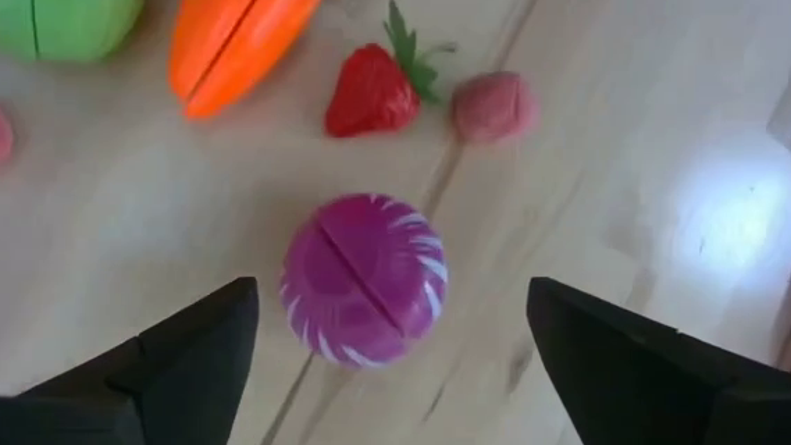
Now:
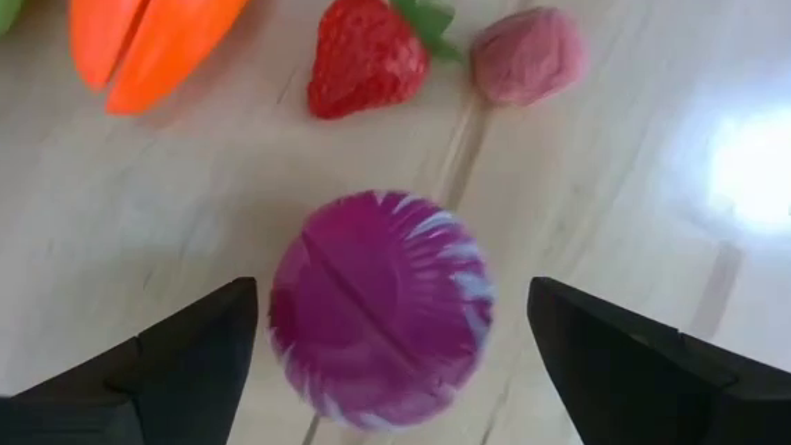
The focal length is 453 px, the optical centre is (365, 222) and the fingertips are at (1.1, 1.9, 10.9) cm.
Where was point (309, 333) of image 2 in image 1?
[312, 290]
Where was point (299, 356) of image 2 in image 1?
[302, 307]
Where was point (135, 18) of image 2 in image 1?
[221, 47]
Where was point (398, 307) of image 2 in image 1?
[378, 276]
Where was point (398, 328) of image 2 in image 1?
[377, 292]
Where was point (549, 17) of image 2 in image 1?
[510, 81]
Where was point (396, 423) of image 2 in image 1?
[370, 359]
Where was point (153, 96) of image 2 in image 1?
[219, 107]
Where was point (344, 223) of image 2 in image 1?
[345, 213]
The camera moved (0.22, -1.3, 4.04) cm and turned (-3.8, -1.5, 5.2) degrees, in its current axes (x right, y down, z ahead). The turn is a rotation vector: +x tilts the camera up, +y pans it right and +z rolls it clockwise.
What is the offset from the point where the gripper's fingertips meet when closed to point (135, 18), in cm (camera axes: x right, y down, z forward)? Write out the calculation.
Same point in image 1: (221, 47)
Lens distortion: small
With the camera's turn undone = (221, 47) rotated by (3.8, 1.5, -5.2) degrees = (213, 27)
Shift in x = 213 − 135 = 78 px
Pixels from centre = 213 − 365 = -152 px
Depth = (focal length × move right − pixels from centre × move ahead) / shift = (453 × 0.22 − (-152) × 4.04) / 78 = (99.66 − (-614.08)) / 78 = 713.74 / 78 = 9.2 cm
Right of the camera = (x − centre x) × depth / focal length = (135 − 365) × 9.2 / 453 = -4.7 cm
Down from the camera = (y − centre y) × depth / focal length = (18 − 222) × 9.2 / 453 = -4.1 cm
From the fingertips = (right, down, depth) − fingertips = (-4.7, -4.1, 9.2) − (1.1, 1.9, 10.9) = (-5.8, -6.0, -1.7) cm
Would the fingertips close on that exact spot? no
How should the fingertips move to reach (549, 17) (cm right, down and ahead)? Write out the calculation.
Same point in image 1: (510, 81)
Lens distortion: small
With the camera's turn undone = (510, 81) rotated by (3.8, 1.5, -5.2) degrees = (512, 32)
Shift in x = 512 − 549 = -37 px
Pixels from centre = 512 − 365 = 147 px
Depth = (focal length × move right − pixels from centre × move ahead) / shift = (453 × 0.22 − 147 × 4.04) / (-37) = (99.66 − 593.88) / (-37) = -494.22 / (-37) = 13.4 cm
Right of the camera = (x − centre x) × depth / focal length = (549 − 365) × 13.4 / 453 = 5.4 cm
Down from the camera = (y − centre y) × depth / focal length = (17 − 222) × 13.4 / 453 = -6.1 cm
From the fingertips = (right, down, depth) − fingertips = (5.4, -6.1, 13.4) − (1.1, 1.9, 10.9) = (4.3, -8.0, 2.5) cm
Would the fingertips close on that exact spot? no
